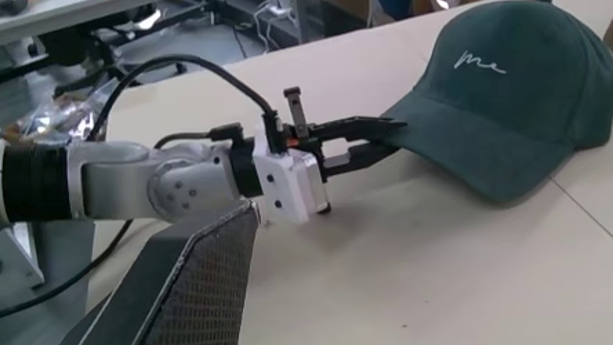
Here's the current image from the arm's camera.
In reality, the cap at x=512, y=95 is 6.6 inches wide.
